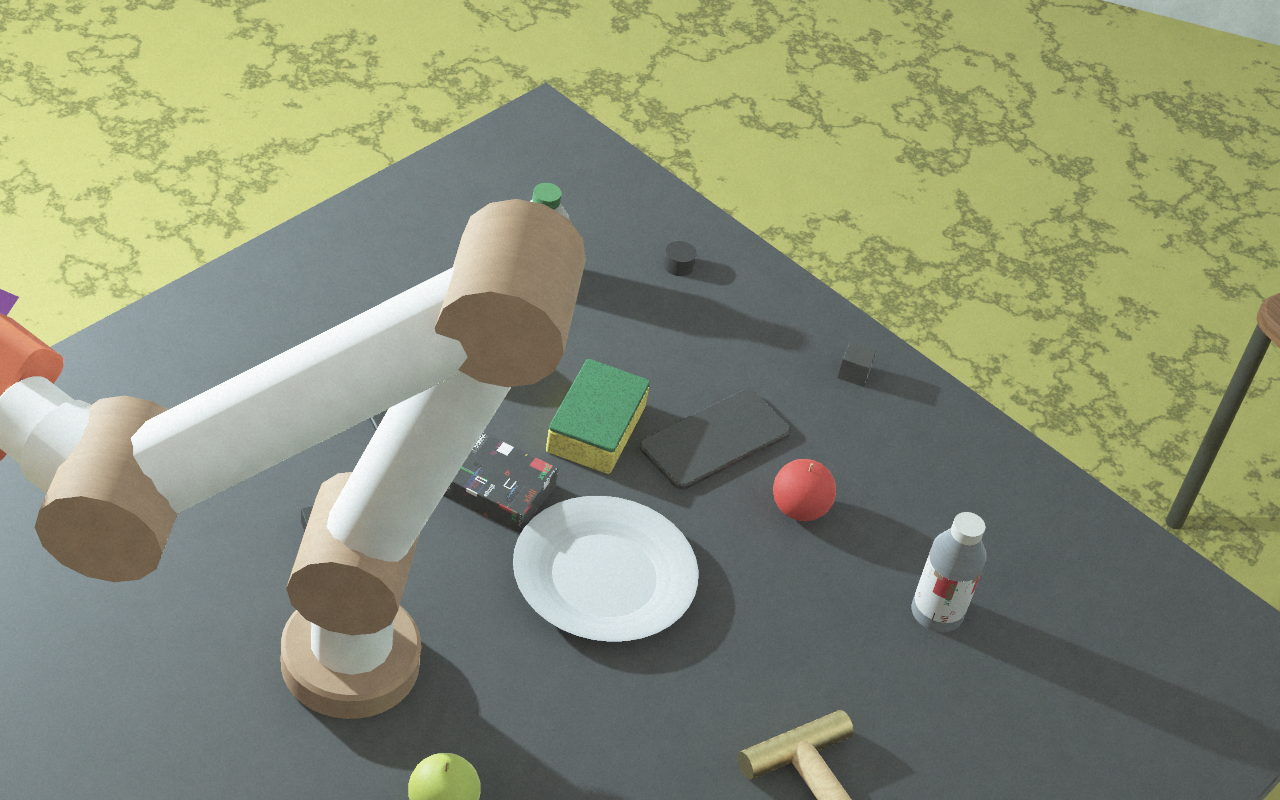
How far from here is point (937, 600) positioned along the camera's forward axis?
82.06 inches

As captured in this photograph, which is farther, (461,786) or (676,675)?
(676,675)

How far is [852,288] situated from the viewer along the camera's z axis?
3.642 meters

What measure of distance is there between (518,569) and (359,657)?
21.0 centimetres

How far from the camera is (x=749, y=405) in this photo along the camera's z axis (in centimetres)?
228.3

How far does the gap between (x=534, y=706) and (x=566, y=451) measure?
30.9 cm

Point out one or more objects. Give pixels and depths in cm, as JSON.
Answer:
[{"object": "box", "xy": [502, 483], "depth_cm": 213.7}, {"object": "hammer", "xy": [802, 754], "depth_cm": 196.5}]

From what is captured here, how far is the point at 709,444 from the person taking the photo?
223.7 centimetres

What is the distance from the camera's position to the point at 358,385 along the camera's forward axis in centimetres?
161.0

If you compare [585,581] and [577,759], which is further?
[585,581]

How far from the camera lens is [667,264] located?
2416mm

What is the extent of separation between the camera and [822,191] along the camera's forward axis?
3.807 meters

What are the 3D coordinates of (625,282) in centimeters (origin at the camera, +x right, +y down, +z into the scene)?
(-1.6, -13.0, 240.1)

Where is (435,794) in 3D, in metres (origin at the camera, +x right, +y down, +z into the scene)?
(-0.175, 0.338, 1.854)

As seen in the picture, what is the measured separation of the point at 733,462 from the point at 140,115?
185.0 cm

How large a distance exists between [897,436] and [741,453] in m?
0.178

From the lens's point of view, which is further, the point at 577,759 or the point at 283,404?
the point at 577,759

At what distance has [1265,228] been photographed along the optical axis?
3895mm
